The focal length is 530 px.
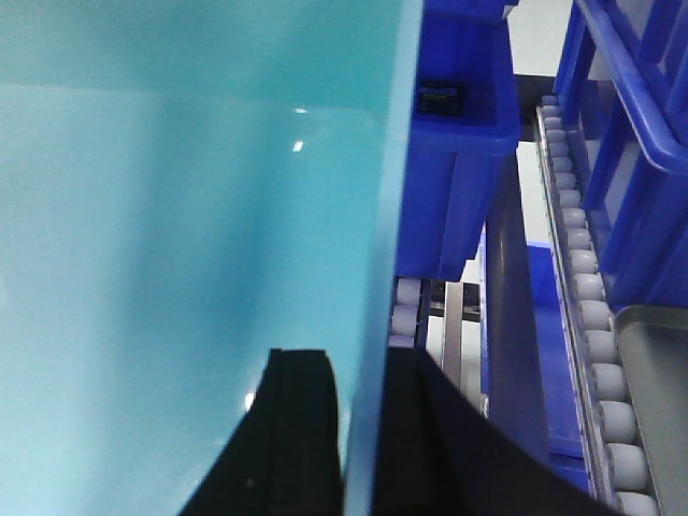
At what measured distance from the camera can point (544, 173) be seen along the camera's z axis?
0.71m

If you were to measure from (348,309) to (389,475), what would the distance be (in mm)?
136

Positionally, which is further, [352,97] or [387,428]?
[352,97]

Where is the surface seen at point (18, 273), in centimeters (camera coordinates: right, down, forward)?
(-12.5, 1.3, 20.7)

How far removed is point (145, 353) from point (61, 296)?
0.131 feet

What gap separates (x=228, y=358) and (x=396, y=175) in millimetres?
121

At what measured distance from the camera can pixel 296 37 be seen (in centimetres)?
22.0

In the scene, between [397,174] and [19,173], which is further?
[19,173]

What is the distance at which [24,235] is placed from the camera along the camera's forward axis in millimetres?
210

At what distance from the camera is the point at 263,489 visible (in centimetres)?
7.3

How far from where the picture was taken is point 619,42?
0.51 meters

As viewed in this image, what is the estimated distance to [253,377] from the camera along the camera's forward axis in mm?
206

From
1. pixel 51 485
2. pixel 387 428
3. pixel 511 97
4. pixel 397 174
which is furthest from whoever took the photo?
pixel 511 97

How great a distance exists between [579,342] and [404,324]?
6.02 inches

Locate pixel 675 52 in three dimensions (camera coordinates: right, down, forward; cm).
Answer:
(25.8, -14.7, 41.7)

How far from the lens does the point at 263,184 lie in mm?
218

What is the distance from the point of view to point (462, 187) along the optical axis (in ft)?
1.37

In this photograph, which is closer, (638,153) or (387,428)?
(387,428)

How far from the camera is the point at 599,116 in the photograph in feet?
2.05

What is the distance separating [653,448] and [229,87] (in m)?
0.37

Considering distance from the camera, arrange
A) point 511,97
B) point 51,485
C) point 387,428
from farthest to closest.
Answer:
point 511,97, point 51,485, point 387,428

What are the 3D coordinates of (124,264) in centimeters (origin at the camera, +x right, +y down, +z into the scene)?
(-8.8, 1.0, 21.4)

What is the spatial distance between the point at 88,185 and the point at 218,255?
5.8cm
